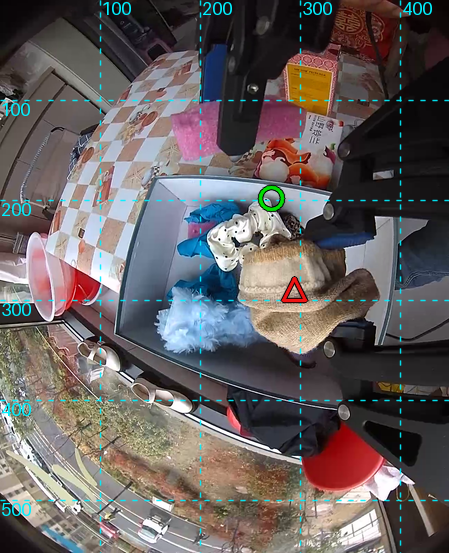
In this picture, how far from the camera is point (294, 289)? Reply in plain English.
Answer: Seen from the camera, point (294, 289) lies at a depth of 0.08 m.
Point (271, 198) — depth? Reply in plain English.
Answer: Point (271, 198) appears at a camera distance of 0.22 m.
